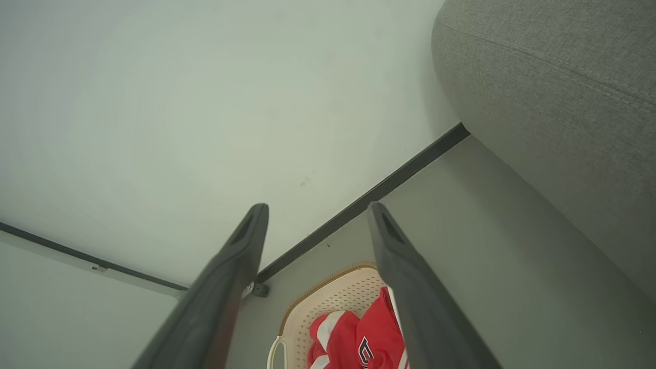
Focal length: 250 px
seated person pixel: Not in frame.
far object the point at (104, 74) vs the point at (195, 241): The point at (195, 241).
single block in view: 0.
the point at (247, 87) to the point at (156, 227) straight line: 49.9 cm.
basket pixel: (333, 294)
